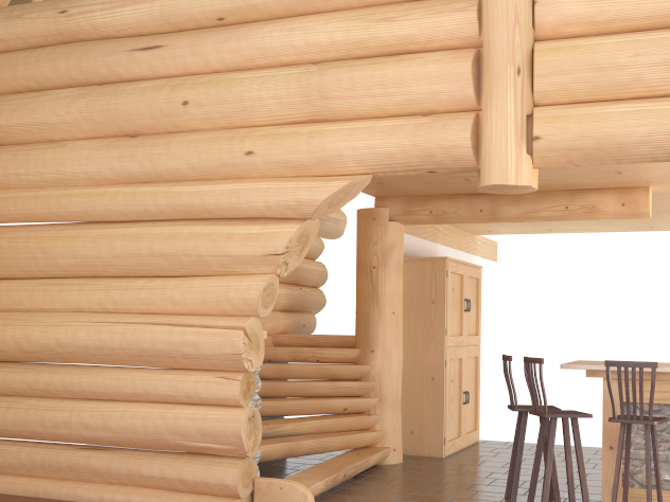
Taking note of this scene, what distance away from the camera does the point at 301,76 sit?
7.55 m

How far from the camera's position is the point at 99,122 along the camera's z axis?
8306 mm

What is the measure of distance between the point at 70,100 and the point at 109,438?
9.86 ft

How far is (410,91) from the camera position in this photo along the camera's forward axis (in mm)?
7237

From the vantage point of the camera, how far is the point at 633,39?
665 centimetres

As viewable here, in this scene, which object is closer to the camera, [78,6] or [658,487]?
[658,487]

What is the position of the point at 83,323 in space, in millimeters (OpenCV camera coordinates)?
(-2186, 630, 8109)

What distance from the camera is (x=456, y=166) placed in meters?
7.15

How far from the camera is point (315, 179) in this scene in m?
7.54

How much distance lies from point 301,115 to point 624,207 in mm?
3965

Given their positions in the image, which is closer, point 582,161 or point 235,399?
point 582,161

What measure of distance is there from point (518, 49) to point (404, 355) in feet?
17.3

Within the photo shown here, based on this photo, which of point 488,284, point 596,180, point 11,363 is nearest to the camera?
point 11,363

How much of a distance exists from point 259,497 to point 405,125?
10.7 feet

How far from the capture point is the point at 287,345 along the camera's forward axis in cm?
1109

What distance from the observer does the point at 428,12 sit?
7.28m

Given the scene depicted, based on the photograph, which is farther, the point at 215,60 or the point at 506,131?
the point at 215,60

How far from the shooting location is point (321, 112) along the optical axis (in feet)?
24.8

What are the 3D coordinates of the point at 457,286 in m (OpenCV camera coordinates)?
(1.54, 0.45, 11.87)

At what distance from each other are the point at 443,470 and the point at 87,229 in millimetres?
4594

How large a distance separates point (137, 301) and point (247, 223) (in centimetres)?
122

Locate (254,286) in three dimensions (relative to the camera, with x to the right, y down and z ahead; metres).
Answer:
(-0.65, 0.29, 7.66)

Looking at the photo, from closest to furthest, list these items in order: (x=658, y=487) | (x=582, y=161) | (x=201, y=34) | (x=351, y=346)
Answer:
(x=582, y=161)
(x=658, y=487)
(x=201, y=34)
(x=351, y=346)
